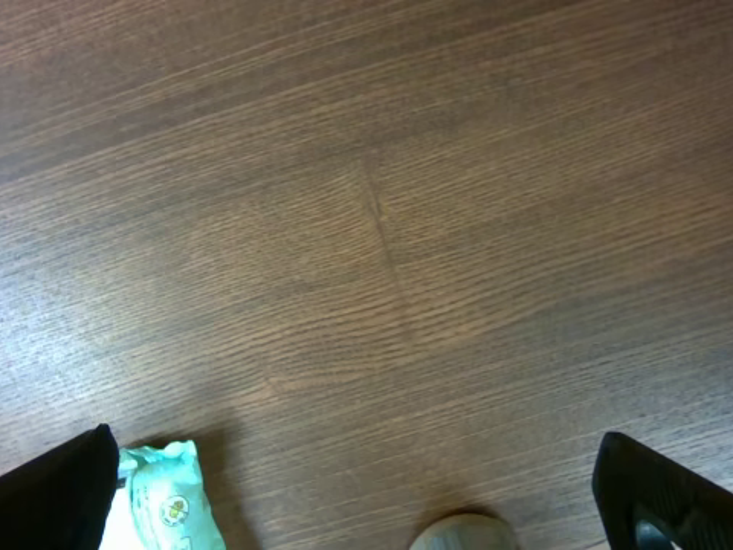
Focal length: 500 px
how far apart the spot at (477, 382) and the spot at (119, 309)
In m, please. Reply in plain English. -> Approximately 0.183 metres.
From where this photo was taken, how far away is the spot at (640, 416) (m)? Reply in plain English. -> That's 0.249 metres.
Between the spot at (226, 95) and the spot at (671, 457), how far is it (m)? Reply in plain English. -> Somewhere around 0.288 metres.
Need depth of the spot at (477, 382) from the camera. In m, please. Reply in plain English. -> Its depth is about 0.248 metres.
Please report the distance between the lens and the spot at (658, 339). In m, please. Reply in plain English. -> It's roughly 0.249 metres from the lens.
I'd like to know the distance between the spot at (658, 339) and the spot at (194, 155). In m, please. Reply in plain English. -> Straight line: 0.251 metres.
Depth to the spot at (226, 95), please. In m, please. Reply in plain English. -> The depth is 0.248 metres.
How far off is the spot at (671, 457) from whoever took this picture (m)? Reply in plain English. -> Maybe 0.249 metres.
